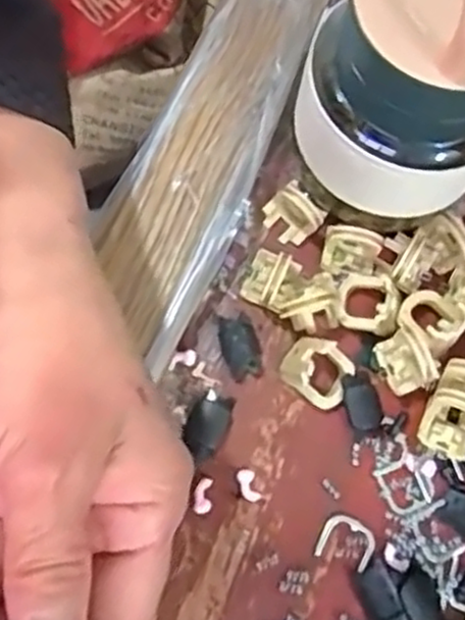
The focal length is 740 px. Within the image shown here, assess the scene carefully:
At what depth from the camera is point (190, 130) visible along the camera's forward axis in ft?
0.964

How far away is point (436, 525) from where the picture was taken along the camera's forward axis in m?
0.274

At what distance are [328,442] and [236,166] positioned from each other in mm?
113

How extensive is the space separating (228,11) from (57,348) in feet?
0.613

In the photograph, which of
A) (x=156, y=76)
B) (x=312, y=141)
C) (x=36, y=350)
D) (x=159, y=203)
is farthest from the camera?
(x=156, y=76)

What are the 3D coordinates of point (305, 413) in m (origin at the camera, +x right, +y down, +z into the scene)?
(0.028, 0.038, 0.285)

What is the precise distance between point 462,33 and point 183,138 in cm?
13.5

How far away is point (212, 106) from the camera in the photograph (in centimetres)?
29.9

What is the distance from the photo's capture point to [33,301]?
196mm

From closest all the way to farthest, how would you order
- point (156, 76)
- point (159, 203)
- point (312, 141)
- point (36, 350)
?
point (36, 350) → point (312, 141) → point (159, 203) → point (156, 76)

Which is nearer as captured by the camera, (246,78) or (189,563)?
(189,563)

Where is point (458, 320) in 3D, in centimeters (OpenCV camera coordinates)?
(8.6, 0.4, 27.6)

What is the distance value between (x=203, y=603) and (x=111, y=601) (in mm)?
68

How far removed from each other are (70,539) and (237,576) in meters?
0.094

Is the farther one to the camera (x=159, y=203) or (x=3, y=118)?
(x=159, y=203)

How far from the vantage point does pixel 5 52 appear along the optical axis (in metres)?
0.220

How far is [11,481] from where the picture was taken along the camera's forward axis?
0.191m

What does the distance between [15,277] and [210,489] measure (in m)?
0.117

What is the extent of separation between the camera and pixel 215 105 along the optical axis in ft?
0.981

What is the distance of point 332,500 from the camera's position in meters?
0.277

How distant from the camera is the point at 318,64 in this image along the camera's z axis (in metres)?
0.244

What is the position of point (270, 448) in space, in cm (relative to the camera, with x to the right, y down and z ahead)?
(1.5, 5.0, 28.1)
